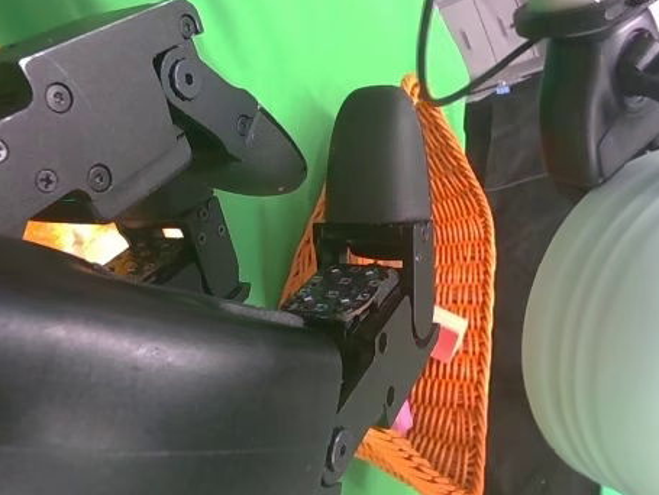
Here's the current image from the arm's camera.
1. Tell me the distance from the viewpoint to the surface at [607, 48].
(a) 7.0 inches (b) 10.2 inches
b
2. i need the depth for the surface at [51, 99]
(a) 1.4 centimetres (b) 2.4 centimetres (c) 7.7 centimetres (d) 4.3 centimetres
c
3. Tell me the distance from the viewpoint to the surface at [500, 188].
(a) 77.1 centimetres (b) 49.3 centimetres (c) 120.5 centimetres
c
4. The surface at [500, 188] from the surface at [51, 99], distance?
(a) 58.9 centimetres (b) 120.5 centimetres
b
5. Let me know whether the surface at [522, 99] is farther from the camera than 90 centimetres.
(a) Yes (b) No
a
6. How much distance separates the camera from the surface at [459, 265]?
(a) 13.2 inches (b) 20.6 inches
b
